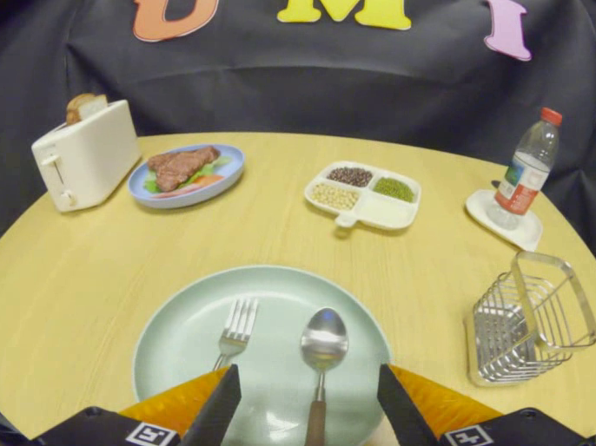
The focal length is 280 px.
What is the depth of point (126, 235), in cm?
31.0
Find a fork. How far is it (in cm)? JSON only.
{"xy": [244, 309], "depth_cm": 23.7}
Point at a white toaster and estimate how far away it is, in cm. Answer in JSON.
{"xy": [97, 141], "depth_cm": 28.5}
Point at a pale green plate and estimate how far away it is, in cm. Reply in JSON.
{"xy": [178, 341], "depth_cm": 20.1}
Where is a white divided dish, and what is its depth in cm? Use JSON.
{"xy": [383, 211], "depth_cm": 37.2}
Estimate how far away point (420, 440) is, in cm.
7.2
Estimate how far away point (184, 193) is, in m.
0.34
